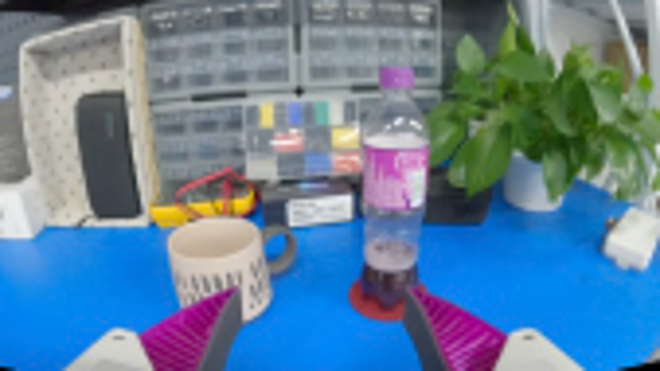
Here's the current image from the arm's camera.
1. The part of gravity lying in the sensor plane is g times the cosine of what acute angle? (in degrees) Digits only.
20
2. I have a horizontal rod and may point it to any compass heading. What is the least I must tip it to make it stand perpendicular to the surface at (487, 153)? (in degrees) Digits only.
29
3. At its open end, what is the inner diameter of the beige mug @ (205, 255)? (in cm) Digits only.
8.8
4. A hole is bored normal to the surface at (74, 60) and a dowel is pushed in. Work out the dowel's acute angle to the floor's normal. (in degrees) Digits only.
88
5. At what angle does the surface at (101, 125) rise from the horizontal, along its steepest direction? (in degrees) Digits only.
88
